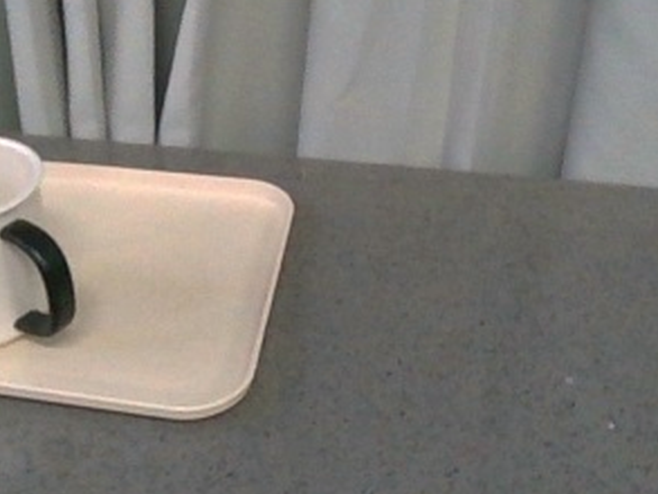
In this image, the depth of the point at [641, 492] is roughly 17 inches.
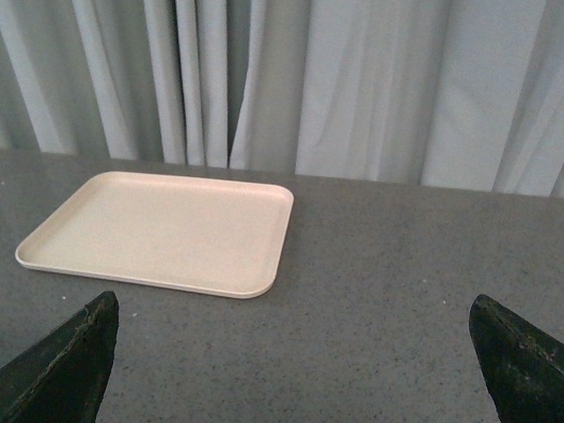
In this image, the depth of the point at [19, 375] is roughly 3 inches.
